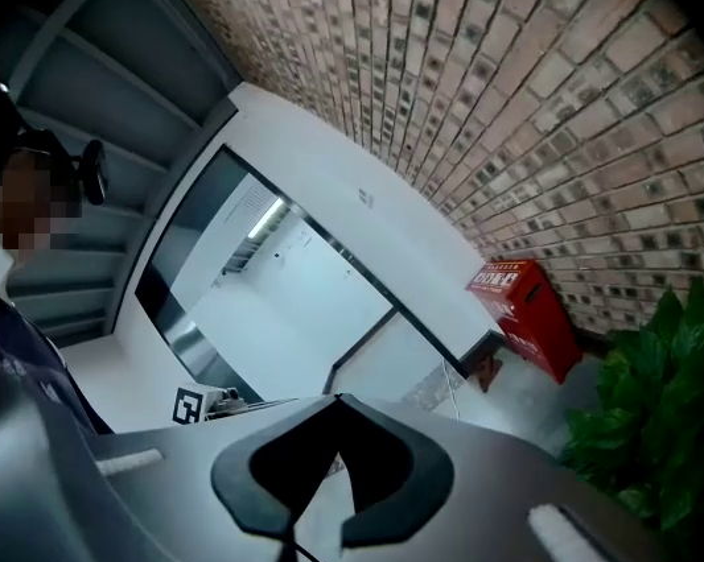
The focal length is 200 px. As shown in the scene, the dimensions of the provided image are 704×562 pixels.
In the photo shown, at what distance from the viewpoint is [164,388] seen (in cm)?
144.1

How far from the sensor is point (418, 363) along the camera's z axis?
6.365ft

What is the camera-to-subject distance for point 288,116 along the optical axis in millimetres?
1180

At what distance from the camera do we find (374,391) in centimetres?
216.1

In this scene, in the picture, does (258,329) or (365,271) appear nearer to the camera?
(365,271)

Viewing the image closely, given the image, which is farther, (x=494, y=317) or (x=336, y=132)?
(x=336, y=132)

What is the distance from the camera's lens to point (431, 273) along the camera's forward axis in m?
1.223

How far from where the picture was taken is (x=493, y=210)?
672 mm

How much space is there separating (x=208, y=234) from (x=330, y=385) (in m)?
3.347

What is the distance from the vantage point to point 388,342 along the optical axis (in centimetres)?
313.7

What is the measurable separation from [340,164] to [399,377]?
2038 mm

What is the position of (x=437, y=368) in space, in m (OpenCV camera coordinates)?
(0.767, 0.763, 1.588)

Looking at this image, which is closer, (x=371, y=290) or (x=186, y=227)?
(x=186, y=227)

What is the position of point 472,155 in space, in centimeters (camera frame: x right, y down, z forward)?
(39.4, -41.8, 55.1)

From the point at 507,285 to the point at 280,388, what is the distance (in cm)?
298.6

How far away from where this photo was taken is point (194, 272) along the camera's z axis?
84.67 inches

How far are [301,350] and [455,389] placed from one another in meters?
3.322

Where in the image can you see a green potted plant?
[663, 408]
